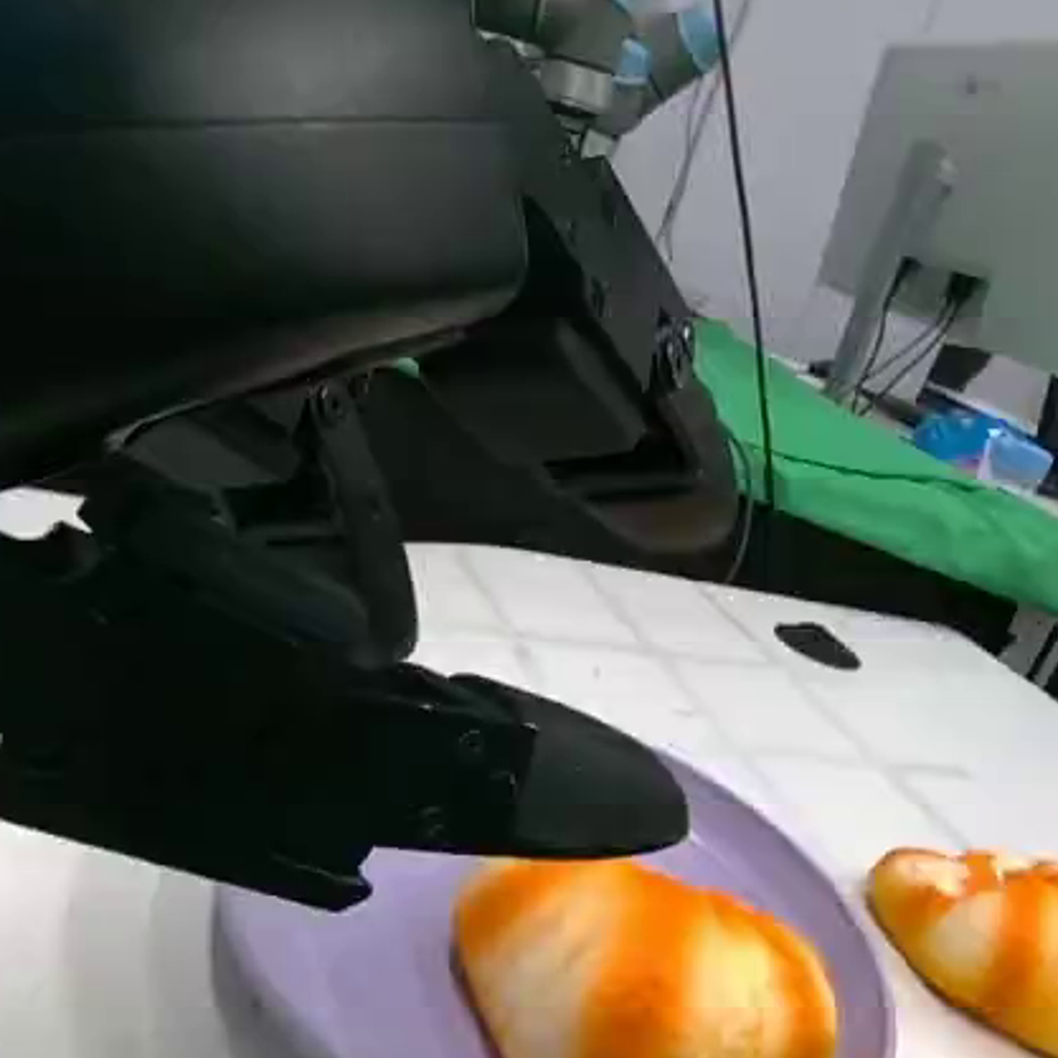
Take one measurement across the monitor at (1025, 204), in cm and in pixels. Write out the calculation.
Physical span: about 38.1 cm
Opposite edges: (1023, 41), (1027, 365)
Span in pixels = sqrt((1027 - 1023)^2 + (365 - 41)^2) = 324 px
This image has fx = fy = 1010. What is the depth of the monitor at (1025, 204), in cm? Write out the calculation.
Depth = focal length * physical span / span in pixels = 1010 * 38.1 / 324 = 118.8 cm
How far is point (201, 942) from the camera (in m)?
0.263
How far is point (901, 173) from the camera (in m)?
1.245
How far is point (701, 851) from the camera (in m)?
0.356
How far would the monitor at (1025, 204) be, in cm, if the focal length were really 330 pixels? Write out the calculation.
Depth = focal length * physical span / span in pixels = 330 * 38.1 / 324 = 38.8 cm
